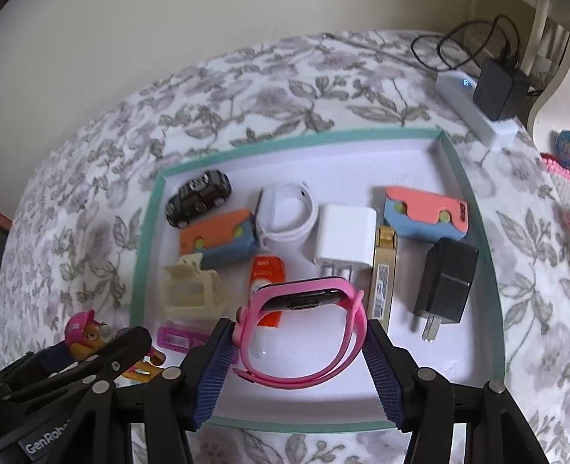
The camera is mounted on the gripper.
Find the depth of the surface at [227, 304]. Give it in centimetres.
Answer: About 19.9 centimeters.
Find the depth of the surface at [205, 402]. Give it in centimetres.
Answer: About 6.5 centimeters.
Find the depth of the surface at [438, 391]. Give it in centimetres.
Answer: About 5.5 centimeters.
Find the depth of the surface at [263, 39]. Give it in centimetres.
Answer: About 39.1 centimeters.
